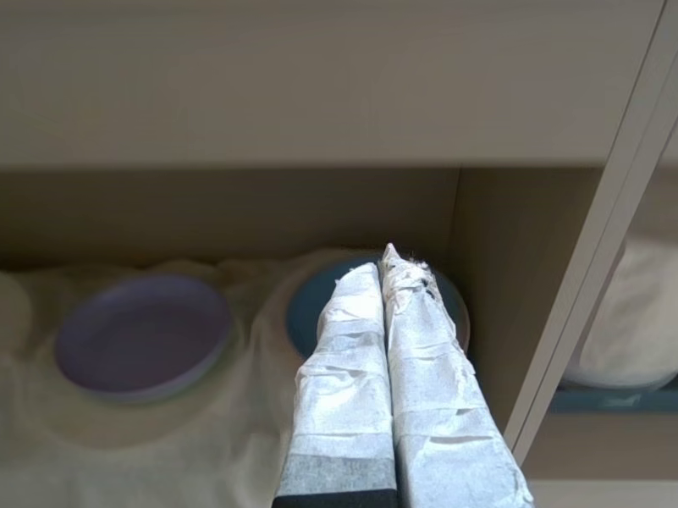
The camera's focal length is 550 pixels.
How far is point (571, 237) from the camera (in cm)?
35.8
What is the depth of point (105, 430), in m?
0.550
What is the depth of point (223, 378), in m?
0.581
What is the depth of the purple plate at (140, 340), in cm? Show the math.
Physical size ~ 18.9 cm
Opposite edges: (64, 376), (226, 300)
Size in the image = sqrt((226 - 64)**2 + (376 - 300)**2) = 179 px
Depth = focal length * physical size / size in the image = 550 * 18.9 / 179 = 58.1 cm
